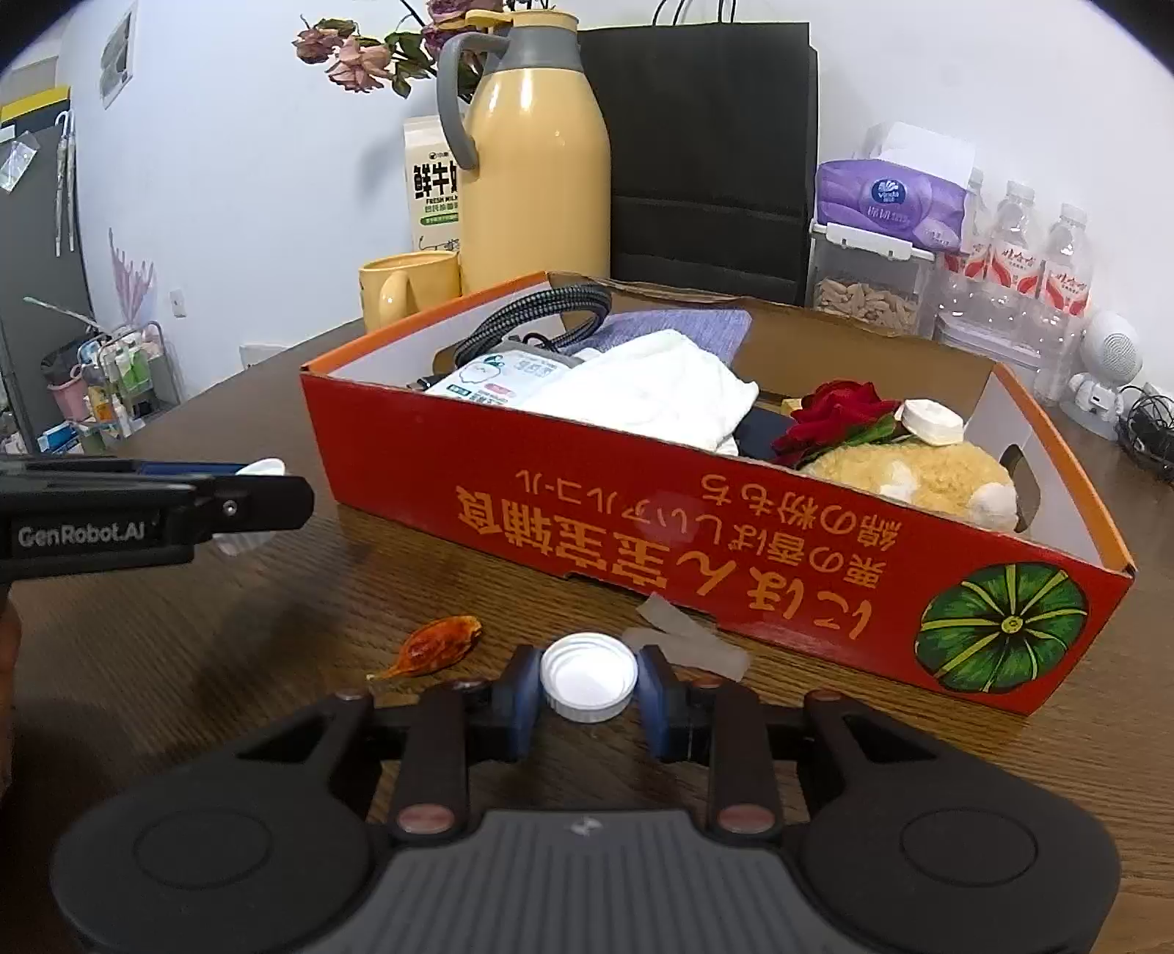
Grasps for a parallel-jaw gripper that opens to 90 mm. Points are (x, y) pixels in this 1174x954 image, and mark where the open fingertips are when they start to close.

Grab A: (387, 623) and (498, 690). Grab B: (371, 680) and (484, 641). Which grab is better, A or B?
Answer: A

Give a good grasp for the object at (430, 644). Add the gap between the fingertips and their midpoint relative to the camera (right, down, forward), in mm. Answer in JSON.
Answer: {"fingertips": [[407, 629], [448, 693]], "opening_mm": 34, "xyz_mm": [-55, 43, 174]}

